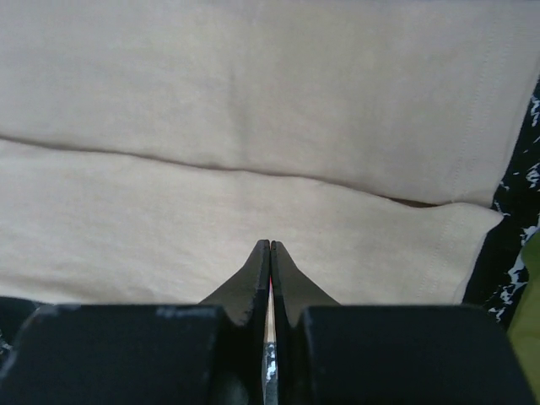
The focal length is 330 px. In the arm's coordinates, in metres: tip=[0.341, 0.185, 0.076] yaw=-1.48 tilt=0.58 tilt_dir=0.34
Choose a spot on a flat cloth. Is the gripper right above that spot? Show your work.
Flat cloth: at (254, 101)
Where the gripper would land: (286, 206)
Gap right in the picture ~ -0.018 m
Gap up in the picture ~ 0.063 m
Picture right, in the arm's axes = (cos(yaw), sin(yaw)) = (cos(-1.48), sin(-1.48)) = (0.091, -0.996)
Picture up, in the arm's axes = (-sin(yaw), cos(yaw)) = (0.996, 0.091)
Move = gap right * picture right + gap up * picture up = -0.018 * (0.091, -0.996) + 0.063 * (0.996, 0.091) = (0.061, 0.024) m
Target = tip + move = (0.341, 0.185) + (0.061, 0.024) = (0.402, 0.209) m
Length of the move = sqrt(0.061**2 + 0.024**2) = 0.066 m
Lined up (within 0.02 m)? 0.066 >= 0.02, so no
